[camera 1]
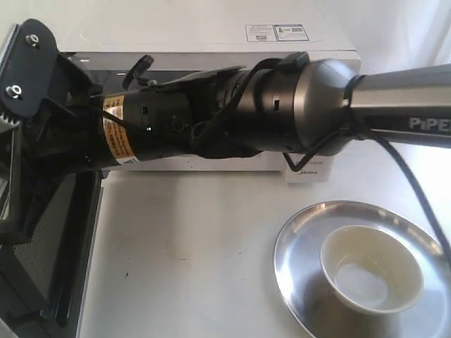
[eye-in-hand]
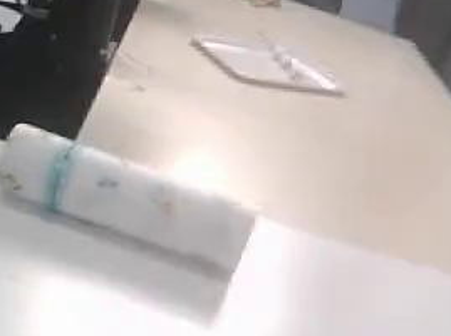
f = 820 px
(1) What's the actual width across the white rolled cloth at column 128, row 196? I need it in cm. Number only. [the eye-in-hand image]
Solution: 6.6
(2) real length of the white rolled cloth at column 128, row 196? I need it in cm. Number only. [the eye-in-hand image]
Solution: 23.8
